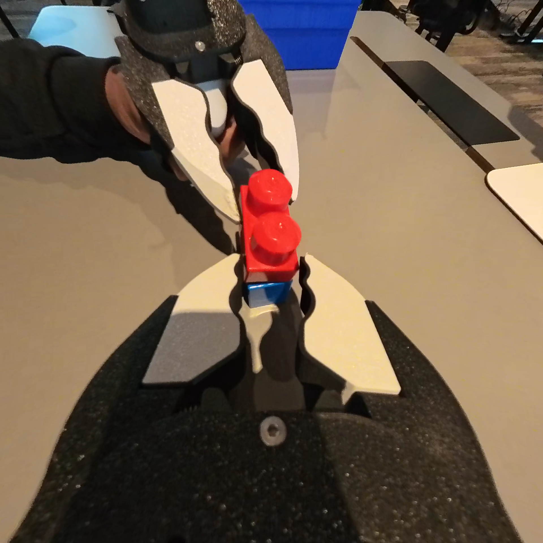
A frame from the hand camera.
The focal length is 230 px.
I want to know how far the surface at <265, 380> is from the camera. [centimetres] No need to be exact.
I'd say 16cm.

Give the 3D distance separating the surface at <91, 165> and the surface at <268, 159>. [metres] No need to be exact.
Looks like 0.22m.

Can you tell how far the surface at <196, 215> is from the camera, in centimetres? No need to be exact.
Depth: 22cm.

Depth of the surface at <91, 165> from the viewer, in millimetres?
I'd estimate 245mm.

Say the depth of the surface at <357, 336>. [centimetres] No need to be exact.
7cm.

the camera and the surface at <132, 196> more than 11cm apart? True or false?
True

